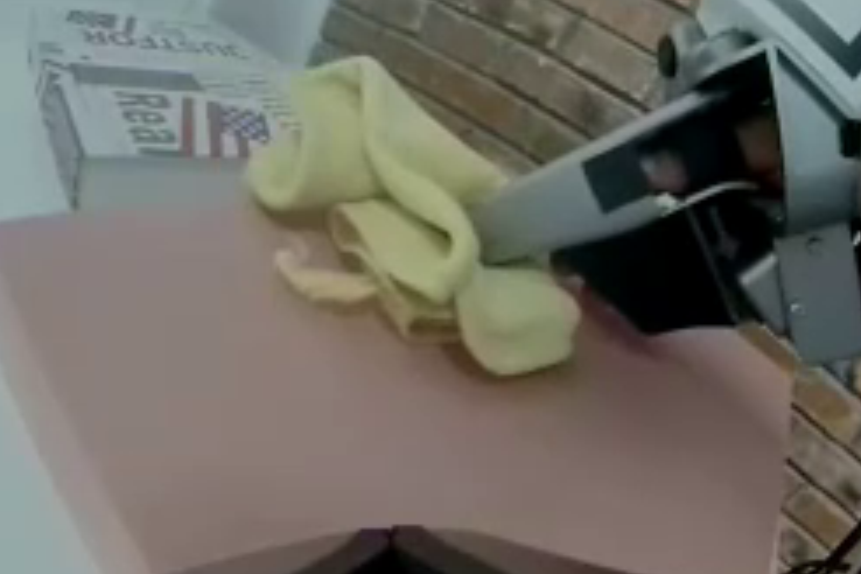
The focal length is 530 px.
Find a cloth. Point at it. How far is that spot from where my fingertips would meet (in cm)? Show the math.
Where the fingertips would meet: pixel (417, 521), depth ≈ 11.0 cm
Cloth: pixel (393, 183), depth ≈ 18.3 cm
Ahead = object depth - fingertip depth = 18.3 - 11.0 = 7.3 cm
Right of the fingertips ≈ -0.4 cm
Down from the fingertips ≈ -8.7 cm
Distance = √(ahead² + right² + down²) = √(7.3² + (-0.4)² + (-8.7)²) = 11.4 cm
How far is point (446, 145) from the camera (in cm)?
19.7
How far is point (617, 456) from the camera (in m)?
0.167
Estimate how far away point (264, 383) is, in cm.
14.4
